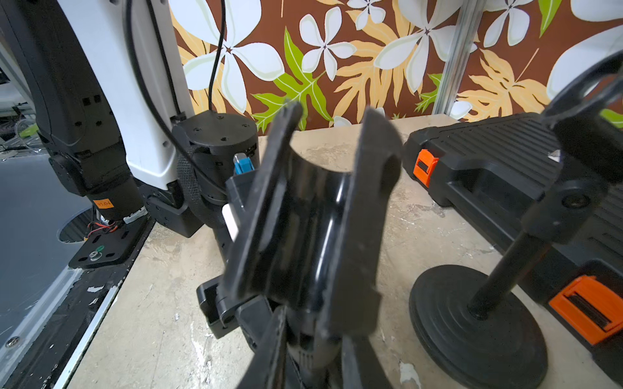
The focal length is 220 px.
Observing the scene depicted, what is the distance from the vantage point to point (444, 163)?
31.8 centimetres

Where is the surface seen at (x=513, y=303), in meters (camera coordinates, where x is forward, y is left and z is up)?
(0.215, -0.200, -0.100)

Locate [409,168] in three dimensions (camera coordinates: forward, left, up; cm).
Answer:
(39.6, -18.1, 4.4)

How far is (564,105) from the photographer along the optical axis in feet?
0.366

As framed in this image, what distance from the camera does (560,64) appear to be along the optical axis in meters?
0.400

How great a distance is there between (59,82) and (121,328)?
0.791 feet

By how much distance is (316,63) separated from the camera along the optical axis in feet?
1.854

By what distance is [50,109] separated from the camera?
0.739ft

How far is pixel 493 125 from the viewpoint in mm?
382

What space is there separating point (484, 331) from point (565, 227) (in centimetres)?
11.9

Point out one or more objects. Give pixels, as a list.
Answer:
- black U-shaped microphone clip (312,218)

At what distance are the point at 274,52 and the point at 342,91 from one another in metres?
0.204

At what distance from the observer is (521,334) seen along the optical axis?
0.193m

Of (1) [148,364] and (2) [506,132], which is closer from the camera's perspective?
(1) [148,364]

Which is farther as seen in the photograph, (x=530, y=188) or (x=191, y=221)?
(x=530, y=188)

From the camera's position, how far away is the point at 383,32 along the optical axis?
0.551 meters

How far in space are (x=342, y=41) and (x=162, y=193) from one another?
53.5 centimetres

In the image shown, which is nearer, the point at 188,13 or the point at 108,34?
the point at 108,34
